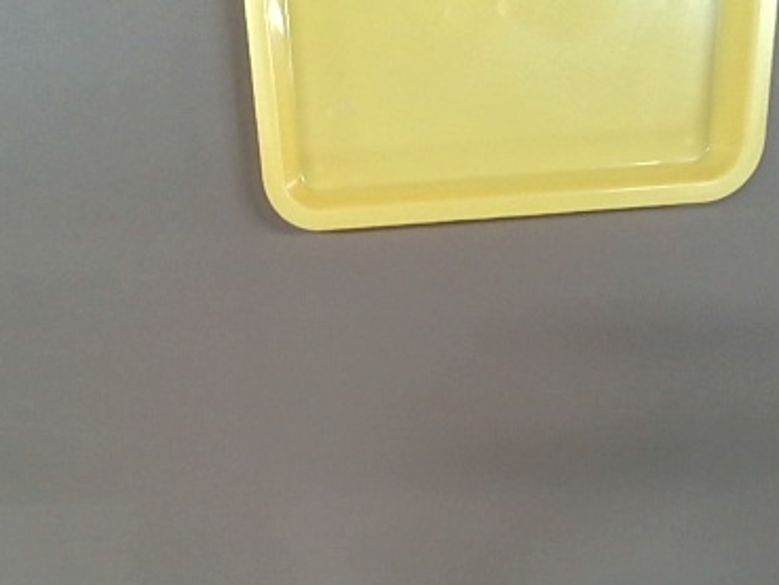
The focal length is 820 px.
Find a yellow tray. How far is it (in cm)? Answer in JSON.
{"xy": [499, 51], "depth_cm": 54.2}
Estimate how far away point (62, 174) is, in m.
0.570
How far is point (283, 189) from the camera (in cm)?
55.1
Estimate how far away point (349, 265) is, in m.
0.589
